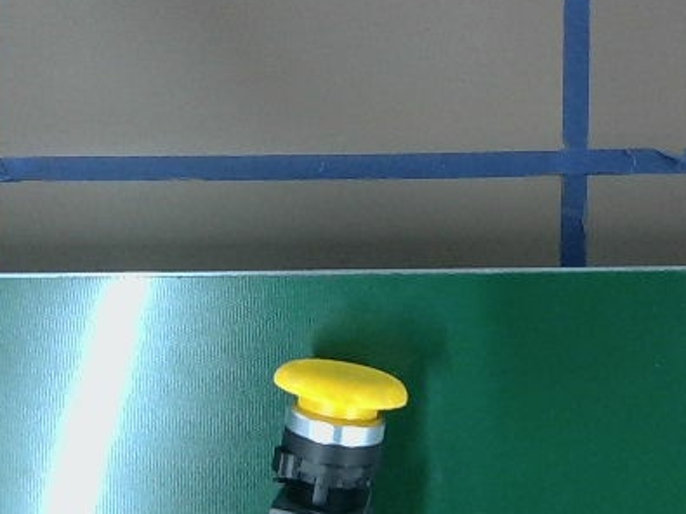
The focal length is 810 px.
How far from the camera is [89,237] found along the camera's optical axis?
1.106 ft

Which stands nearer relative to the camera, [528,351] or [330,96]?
[528,351]

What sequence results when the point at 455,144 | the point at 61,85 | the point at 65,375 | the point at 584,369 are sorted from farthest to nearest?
the point at 61,85
the point at 455,144
the point at 65,375
the point at 584,369

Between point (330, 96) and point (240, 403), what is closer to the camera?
point (240, 403)

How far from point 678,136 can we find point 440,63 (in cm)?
9.6

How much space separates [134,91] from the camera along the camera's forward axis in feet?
1.104

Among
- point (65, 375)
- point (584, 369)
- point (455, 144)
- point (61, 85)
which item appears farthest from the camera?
point (61, 85)

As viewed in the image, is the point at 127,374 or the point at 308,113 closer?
the point at 127,374

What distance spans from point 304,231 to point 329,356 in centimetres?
8.3

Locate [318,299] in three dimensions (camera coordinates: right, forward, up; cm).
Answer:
(-0.8, 25.5, -1.3)

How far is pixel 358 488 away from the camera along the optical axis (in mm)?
234

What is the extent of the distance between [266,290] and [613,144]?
15.0 centimetres

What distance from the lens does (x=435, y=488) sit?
0.819 feet

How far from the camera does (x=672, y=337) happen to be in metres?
0.241

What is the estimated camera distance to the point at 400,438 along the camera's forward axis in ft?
0.826

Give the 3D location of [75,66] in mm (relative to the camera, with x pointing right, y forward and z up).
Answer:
(-109, 340, 77)

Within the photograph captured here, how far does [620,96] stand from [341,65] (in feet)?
0.359

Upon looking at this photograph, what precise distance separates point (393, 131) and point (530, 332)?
112 millimetres

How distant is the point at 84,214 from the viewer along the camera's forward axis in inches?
13.29

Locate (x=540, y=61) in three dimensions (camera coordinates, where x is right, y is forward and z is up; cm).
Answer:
(7.7, 31.6, 7.6)

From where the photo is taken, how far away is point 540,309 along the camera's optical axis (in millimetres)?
246

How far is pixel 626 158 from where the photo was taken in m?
0.311

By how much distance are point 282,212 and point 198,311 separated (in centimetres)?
7.9
